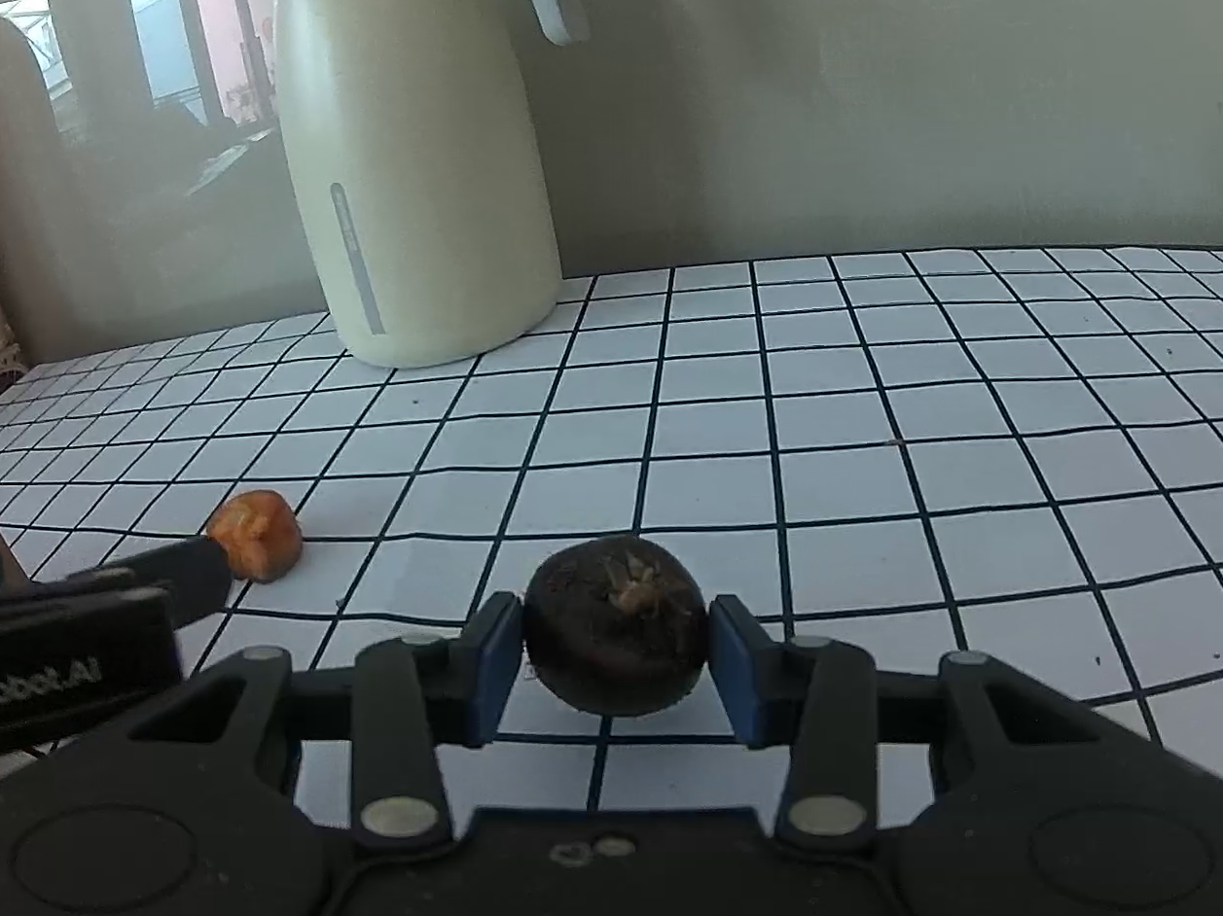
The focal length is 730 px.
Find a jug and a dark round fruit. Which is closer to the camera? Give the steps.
Jug: at (409, 140), depth ≈ 30.3 cm
Dark round fruit: at (614, 610), depth ≈ 13.0 cm
Comparison: 13.0 < 30.3
Answer: dark round fruit
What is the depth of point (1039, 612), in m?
0.17
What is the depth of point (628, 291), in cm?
40.8
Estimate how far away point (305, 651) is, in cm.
20.6
